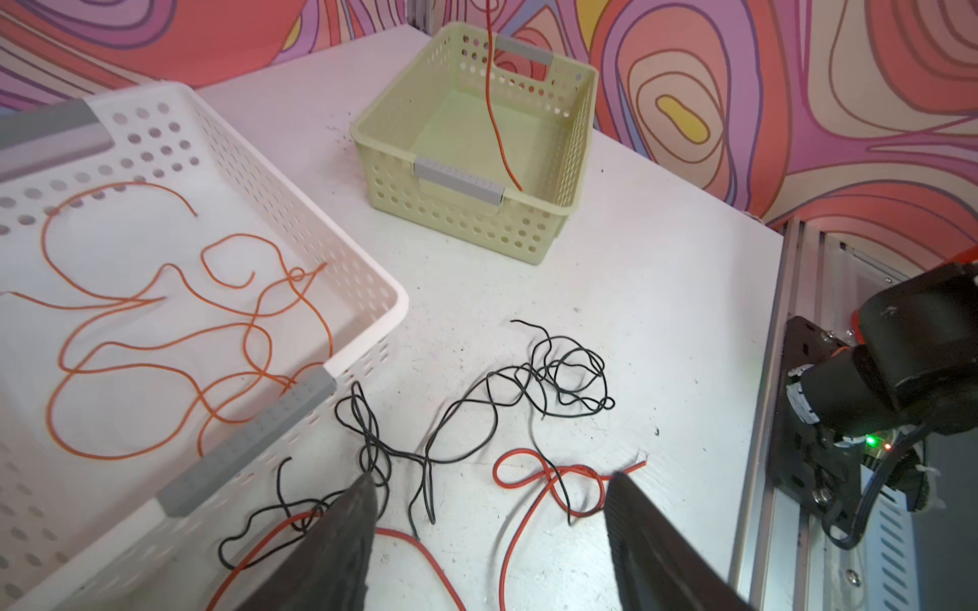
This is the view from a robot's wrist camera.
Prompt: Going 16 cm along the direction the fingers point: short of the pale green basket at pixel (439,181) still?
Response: Yes

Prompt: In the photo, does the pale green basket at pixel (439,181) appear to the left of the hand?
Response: Yes

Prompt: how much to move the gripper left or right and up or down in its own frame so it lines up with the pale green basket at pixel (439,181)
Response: 4.1 cm left / 4.1 cm up

